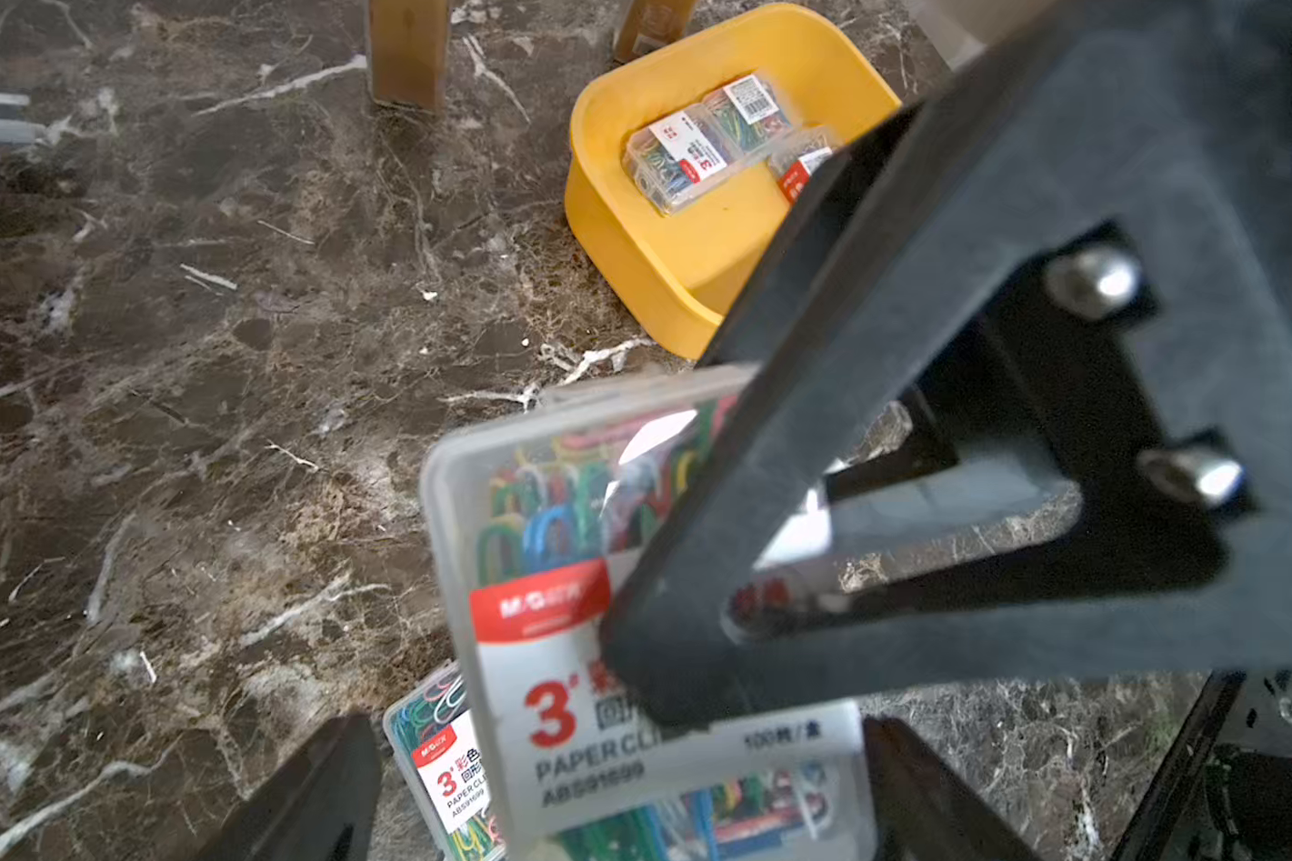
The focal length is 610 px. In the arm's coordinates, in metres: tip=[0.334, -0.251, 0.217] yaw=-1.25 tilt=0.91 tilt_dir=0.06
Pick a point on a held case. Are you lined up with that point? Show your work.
Held case: pixel (596, 611)
Where the gripper would land if lowered vertically: (613, 745)
Gap right in the picture ≈ -0.010 m
Gap up in the picture ≈ 0.016 m
Picture right, in the arm's axes = (cos(yaw), sin(yaw)) = (cos(-1.25), sin(-1.25)) = (0.315, -0.949)
Picture up, in the arm's axes = (-sin(yaw), cos(yaw)) = (0.949, 0.315)
Move = gap right * picture right + gap up * picture up = -0.010 * (0.315, -0.949) + 0.016 * (0.949, 0.315) = (0.012, 0.015) m
New position = tip + move = (0.334, -0.251) + (0.012, 0.015) = (0.346, -0.236) m
Distance to move = sqrt(0.012^2 + 0.015^2) = 0.019 m
Lined up (within 0.02 m)? 0.019 < 0.02, so yes
